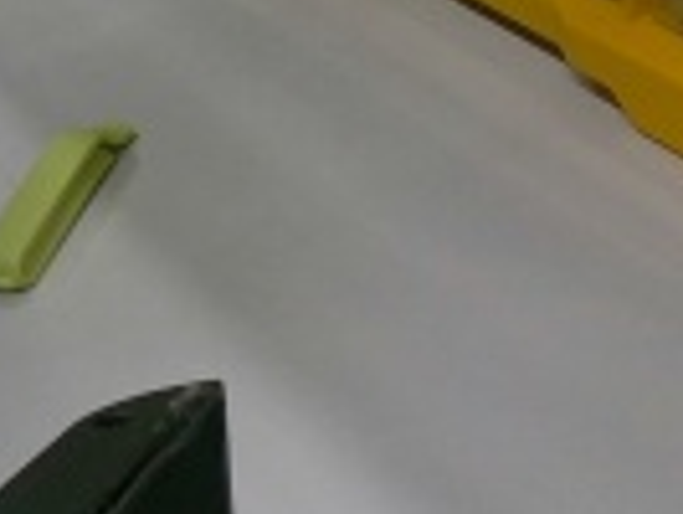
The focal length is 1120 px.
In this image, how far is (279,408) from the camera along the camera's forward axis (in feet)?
0.826

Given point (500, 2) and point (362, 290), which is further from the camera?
point (500, 2)

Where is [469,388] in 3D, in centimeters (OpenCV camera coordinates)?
(2.8, 2.9, 24.3)

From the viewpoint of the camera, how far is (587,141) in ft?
0.973

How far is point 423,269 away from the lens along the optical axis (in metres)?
0.274

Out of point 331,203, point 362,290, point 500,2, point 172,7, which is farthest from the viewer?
point 172,7

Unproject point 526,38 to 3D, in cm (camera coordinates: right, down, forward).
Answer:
(5.6, -6.6, 34.0)

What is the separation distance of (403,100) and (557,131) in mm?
49

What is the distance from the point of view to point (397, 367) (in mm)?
252

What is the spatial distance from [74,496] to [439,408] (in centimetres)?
16.7

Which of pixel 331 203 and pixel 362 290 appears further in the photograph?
pixel 331 203

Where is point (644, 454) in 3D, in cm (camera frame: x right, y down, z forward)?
(6.1, 4.0, 21.8)

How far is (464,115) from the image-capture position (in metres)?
0.318

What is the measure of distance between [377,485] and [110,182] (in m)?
0.140

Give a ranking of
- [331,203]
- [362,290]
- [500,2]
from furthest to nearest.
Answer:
[500,2] → [331,203] → [362,290]

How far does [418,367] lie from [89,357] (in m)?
0.081

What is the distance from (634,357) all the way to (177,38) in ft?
0.672

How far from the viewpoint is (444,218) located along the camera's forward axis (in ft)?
0.939

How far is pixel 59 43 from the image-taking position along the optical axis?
395mm

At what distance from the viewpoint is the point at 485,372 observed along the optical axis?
0.245m

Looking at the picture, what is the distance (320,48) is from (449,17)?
41mm

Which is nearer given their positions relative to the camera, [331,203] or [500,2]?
[331,203]

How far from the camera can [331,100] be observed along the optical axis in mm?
337
